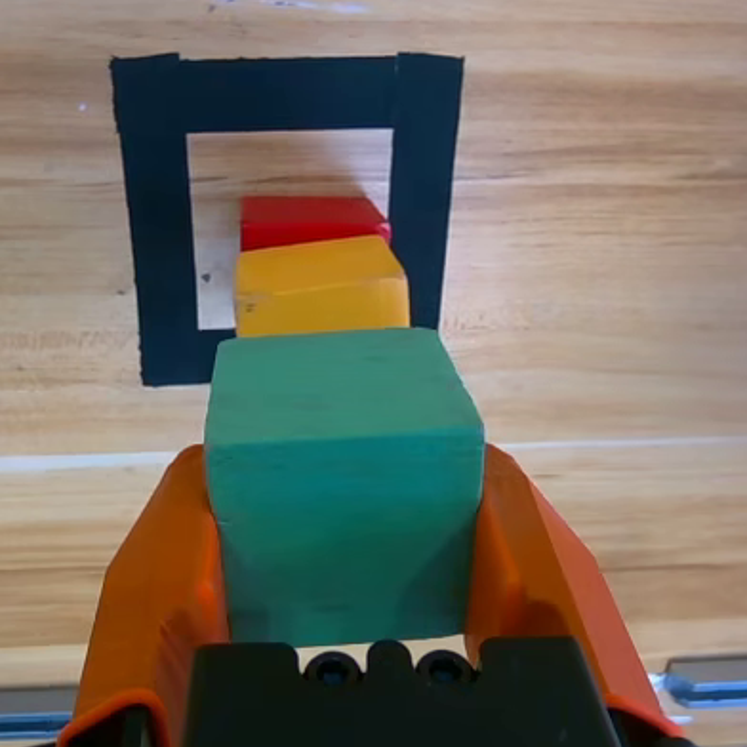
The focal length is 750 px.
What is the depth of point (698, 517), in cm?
30.0
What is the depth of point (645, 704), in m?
0.08
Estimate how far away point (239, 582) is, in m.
0.12
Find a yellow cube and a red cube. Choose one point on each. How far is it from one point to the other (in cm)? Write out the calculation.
Yellow cube: pixel (328, 286), depth ≈ 16.6 cm
Red cube: pixel (296, 220), depth ≈ 20.3 cm
Offset in the image plane ≈ 2.6 cm
Depth offset = 20.3 − 16.6 = 3.7 cm
Distance = √(offset in the image plane² + depth offset²) = √(2.6² + 3.7²) = 4.5 cm
